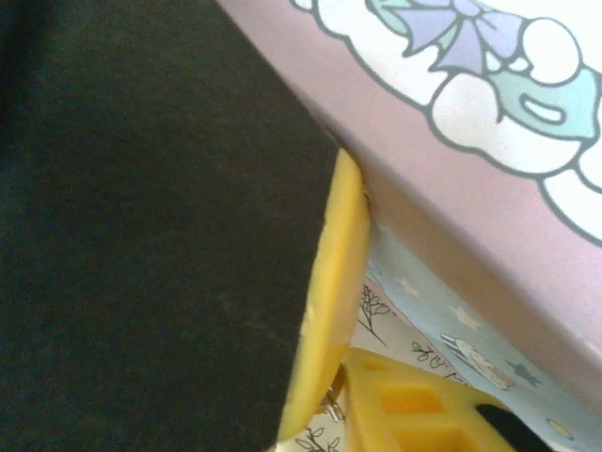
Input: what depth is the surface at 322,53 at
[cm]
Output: roughly 5.0 cm
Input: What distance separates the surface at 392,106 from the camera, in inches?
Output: roughly 1.9 in
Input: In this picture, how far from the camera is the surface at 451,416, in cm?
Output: roughly 6.0 cm
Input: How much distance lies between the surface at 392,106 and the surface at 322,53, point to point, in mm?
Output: roughly 13 mm
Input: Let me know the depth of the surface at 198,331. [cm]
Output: roughly 3.3 cm
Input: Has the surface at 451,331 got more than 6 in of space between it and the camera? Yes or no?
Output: no
